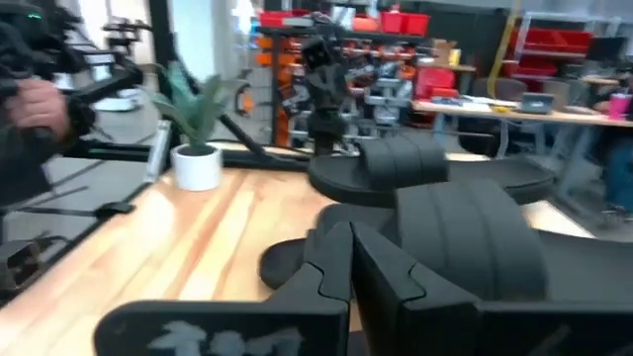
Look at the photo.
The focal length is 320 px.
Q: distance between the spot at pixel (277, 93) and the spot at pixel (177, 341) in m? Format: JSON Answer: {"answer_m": 2.47}
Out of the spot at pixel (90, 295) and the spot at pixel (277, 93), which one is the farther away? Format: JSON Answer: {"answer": "spot at pixel (277, 93)"}
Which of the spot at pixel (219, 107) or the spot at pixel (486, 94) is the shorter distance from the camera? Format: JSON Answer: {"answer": "spot at pixel (219, 107)"}
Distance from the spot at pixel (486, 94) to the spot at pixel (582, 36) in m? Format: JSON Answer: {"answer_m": 2.13}
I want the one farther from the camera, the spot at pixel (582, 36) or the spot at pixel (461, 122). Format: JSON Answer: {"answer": "spot at pixel (582, 36)"}
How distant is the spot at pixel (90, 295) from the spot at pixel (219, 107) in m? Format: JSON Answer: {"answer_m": 0.37}
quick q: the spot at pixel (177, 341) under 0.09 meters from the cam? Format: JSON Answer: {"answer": true}
